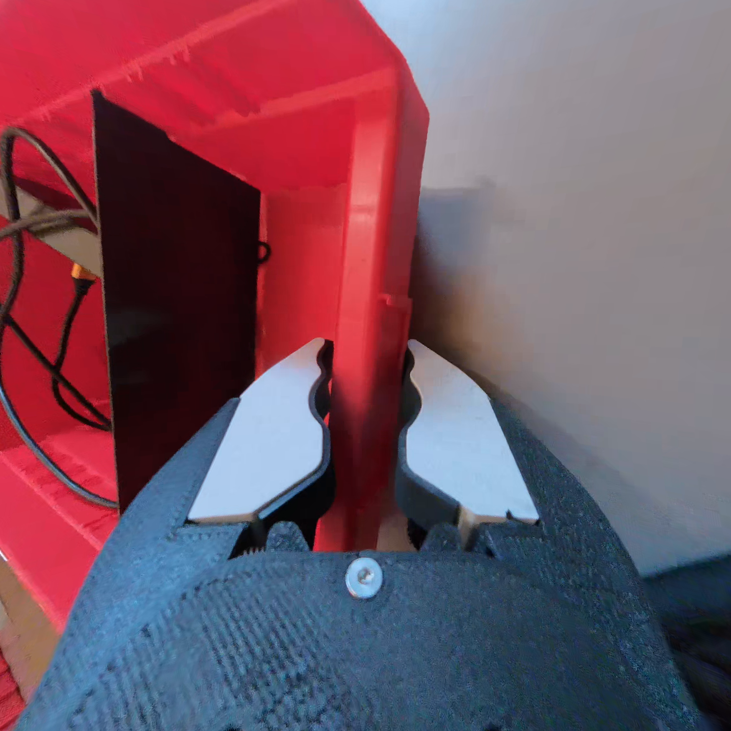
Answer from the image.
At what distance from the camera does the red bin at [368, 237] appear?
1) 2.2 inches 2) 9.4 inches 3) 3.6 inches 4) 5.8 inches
3
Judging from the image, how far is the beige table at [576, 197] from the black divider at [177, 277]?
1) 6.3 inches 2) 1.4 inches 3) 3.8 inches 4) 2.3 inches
1
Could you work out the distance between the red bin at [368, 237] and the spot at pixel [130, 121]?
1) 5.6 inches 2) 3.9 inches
2
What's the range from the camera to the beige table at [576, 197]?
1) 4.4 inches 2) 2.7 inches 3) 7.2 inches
1
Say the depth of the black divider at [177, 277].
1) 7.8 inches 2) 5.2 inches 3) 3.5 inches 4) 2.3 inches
2
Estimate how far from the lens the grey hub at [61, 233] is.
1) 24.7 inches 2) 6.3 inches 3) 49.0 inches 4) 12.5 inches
2
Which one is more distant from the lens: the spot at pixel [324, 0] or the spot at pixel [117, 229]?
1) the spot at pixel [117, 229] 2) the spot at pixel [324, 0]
1
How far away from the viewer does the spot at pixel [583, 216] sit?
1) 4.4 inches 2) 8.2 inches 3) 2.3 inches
1
